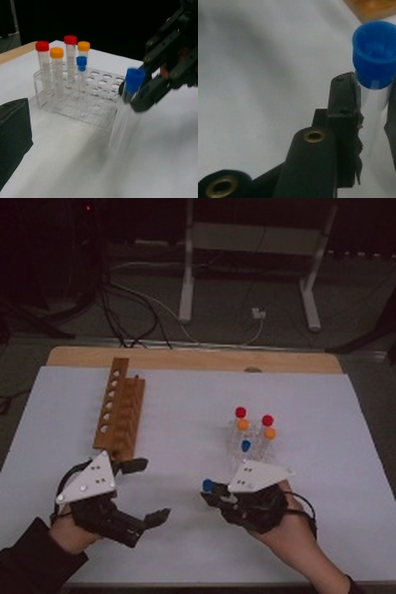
At what distance from the camera does the blue-capped tube at [378, 55] appear? I need it in centimeters.
Answer: Along the camera's viewing axis, the blue-capped tube at [378, 55] is 7.1 cm out.
At what distance from the camera does the surface at [347, 32] appear? I need it in centimeters.
Answer: Along the camera's viewing axis, the surface at [347, 32] is 29.3 cm out.
At what distance from the camera does the surface at [213, 109] appear? I need it in centimeters.
Answer: Along the camera's viewing axis, the surface at [213, 109] is 25.7 cm out.
At what distance from the camera does the surface at [208, 33] appear? I need it in centimeters.
Answer: Along the camera's viewing axis, the surface at [208, 33] is 31.5 cm out.
At what distance from the camera does the surface at [283, 2] appear? I need it in centimeters.
Answer: Along the camera's viewing axis, the surface at [283, 2] is 33.1 cm out.
At what distance from the camera does the surface at [352, 32] appear? I need it in centimeters.
Answer: Along the camera's viewing axis, the surface at [352, 32] is 29.2 cm out.
What's the z-distance of the surface at [305, 70] from the camera? I need it in centimeters.
Answer: The range from the camera to the surface at [305, 70] is 26.9 cm.
